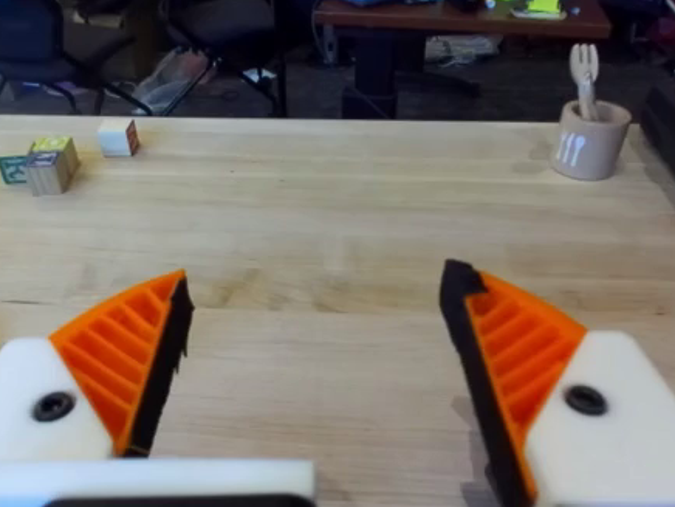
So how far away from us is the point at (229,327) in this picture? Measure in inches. It's 14 inches away.
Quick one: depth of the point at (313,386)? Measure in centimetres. Approximately 33 centimetres.
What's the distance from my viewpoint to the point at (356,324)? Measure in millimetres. Approximately 366 millimetres.
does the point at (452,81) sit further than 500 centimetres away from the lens no
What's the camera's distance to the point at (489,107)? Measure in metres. The point at (489,107) sits about 2.14 metres away.
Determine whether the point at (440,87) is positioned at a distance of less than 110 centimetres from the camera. no
